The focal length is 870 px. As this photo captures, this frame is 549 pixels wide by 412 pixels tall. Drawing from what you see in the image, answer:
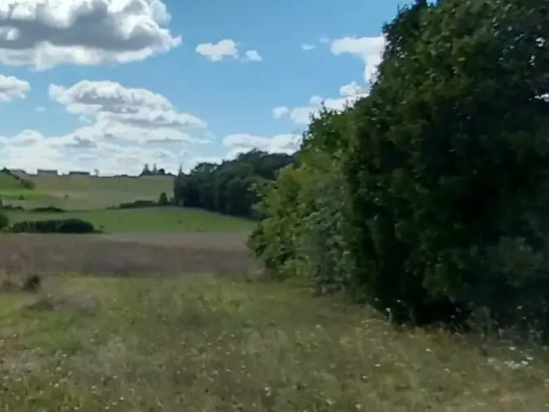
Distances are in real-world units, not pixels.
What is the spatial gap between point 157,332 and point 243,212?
3303 centimetres

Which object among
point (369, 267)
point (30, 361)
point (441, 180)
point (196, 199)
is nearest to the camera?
point (30, 361)

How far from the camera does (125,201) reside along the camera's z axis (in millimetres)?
50048

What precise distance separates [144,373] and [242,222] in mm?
33939

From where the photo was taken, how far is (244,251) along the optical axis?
27.4m

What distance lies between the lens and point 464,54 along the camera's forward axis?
9.90 m

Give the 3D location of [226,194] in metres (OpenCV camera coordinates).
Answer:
(-2.46, -0.56, 43.62)

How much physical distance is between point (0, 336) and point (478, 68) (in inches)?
240

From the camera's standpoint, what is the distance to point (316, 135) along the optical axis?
58.8 ft

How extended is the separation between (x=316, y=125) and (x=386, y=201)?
22.3 feet

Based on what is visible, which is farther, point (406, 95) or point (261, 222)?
point (261, 222)

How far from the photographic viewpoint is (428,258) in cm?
1075

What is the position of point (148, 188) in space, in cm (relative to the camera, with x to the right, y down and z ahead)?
(-834, -115, 5674)

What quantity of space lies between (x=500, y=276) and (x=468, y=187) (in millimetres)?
1040

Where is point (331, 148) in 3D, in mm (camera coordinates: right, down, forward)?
(985, -1044, 16544)

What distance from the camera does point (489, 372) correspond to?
8.38m

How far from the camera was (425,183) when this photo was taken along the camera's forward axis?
34.7ft

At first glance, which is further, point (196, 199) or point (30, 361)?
point (196, 199)

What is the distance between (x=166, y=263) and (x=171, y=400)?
16856 millimetres

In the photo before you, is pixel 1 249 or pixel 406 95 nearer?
pixel 406 95

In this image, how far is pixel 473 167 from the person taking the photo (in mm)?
10200

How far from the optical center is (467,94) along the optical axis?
986 centimetres

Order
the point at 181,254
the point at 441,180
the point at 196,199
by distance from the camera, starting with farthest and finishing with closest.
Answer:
the point at 196,199, the point at 181,254, the point at 441,180
